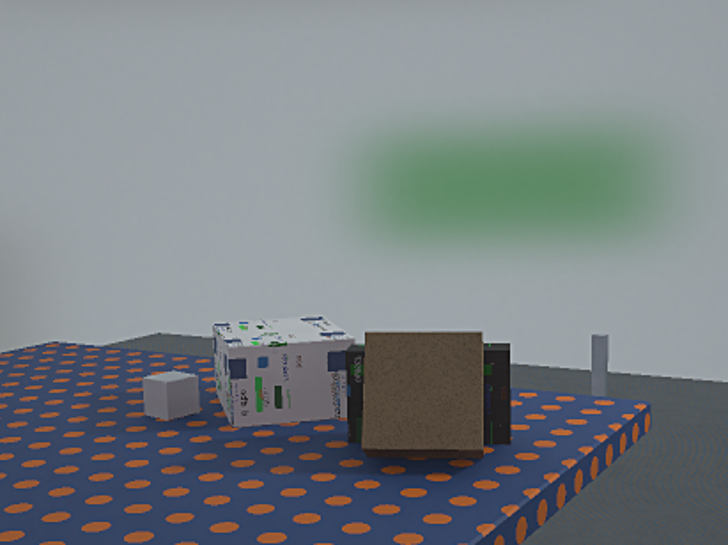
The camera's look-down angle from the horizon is 6°.
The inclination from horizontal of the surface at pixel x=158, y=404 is 90°.
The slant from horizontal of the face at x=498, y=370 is 90°.
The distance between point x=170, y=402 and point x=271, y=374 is 10.6 cm.
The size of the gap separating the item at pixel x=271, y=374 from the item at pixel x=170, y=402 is 2.3 cm.
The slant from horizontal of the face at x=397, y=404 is 63°.
